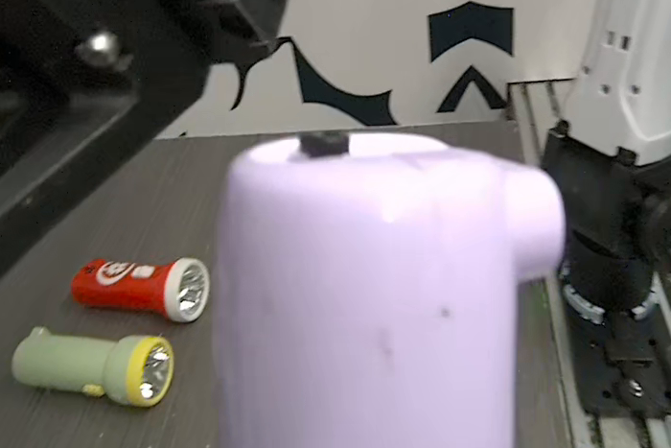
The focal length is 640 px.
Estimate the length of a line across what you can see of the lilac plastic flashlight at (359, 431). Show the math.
Physical span ≈ 3.2 cm
Opposite edges: (219, 431), (513, 431)
Span in the image = 513 - 219 = 294 px
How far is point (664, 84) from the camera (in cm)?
37.9
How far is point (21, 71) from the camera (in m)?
0.122
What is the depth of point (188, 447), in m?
0.460
